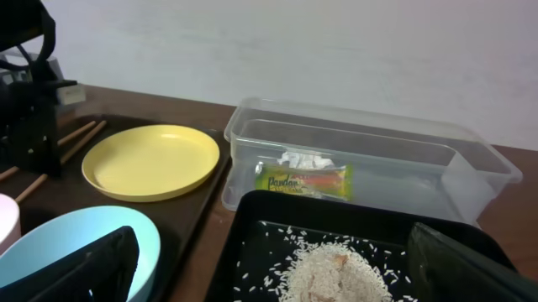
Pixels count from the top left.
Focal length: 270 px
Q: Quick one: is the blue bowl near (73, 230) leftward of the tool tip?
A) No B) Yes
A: B) Yes
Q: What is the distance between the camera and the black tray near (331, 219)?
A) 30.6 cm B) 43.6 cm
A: A) 30.6 cm
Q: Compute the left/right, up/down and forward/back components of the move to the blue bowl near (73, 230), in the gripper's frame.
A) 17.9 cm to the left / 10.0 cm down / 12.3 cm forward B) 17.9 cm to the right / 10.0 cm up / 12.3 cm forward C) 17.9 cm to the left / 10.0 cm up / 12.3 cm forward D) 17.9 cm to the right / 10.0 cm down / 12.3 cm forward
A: A) 17.9 cm to the left / 10.0 cm down / 12.3 cm forward
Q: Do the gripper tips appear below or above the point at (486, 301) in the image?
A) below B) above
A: B) above
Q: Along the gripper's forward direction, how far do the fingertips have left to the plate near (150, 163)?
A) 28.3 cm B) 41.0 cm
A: A) 28.3 cm
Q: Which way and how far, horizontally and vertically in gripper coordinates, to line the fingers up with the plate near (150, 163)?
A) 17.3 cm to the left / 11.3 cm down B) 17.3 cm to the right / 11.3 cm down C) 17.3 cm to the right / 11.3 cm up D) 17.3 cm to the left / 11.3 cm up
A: A) 17.3 cm to the left / 11.3 cm down
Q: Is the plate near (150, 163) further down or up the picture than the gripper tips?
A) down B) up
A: B) up
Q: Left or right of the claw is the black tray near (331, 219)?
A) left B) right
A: B) right
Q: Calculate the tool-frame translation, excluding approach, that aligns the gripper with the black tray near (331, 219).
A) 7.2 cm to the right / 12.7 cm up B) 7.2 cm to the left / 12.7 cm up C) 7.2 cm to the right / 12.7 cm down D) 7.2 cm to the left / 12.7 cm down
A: C) 7.2 cm to the right / 12.7 cm down
